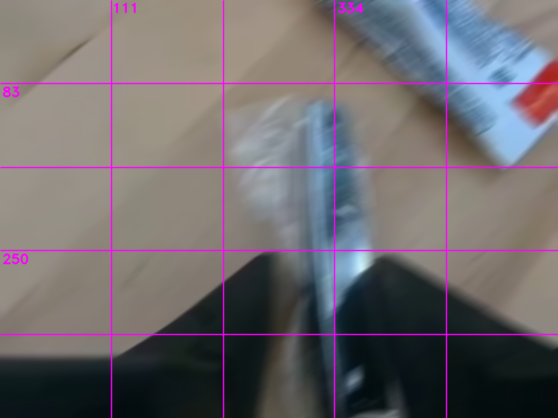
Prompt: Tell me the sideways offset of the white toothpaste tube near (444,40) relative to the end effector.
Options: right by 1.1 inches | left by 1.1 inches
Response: right by 1.1 inches

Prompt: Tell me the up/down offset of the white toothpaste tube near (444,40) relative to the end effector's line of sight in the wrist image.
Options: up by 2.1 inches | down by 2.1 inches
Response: up by 2.1 inches

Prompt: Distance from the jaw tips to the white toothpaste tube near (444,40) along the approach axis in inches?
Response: 0.8 inches.

